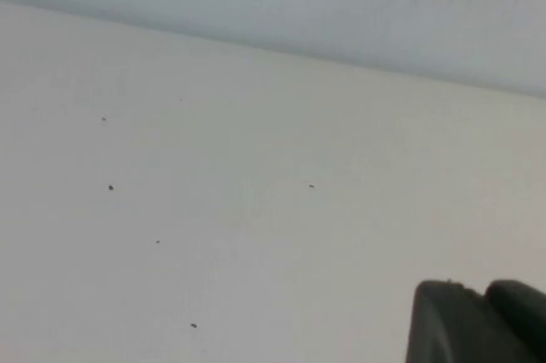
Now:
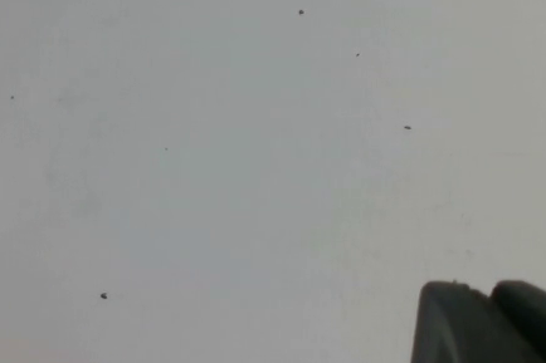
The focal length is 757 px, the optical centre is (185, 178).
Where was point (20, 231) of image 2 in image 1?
out of view
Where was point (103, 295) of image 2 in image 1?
out of view
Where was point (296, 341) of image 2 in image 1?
out of view
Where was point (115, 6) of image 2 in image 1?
out of view
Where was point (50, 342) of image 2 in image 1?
out of view
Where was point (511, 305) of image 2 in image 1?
on the gripper
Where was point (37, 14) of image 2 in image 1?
out of view
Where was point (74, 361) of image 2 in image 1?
out of view
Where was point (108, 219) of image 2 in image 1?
out of view
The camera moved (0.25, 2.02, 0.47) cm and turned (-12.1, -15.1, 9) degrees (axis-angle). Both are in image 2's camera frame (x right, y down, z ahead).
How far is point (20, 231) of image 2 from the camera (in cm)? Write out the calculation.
In image 1: out of view, so can't triangulate
Depth by eye ≈ 29.4 cm
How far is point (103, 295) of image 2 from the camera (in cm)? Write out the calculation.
In image 1: out of view, so can't triangulate
Depth by eye ≈ 27.0 cm
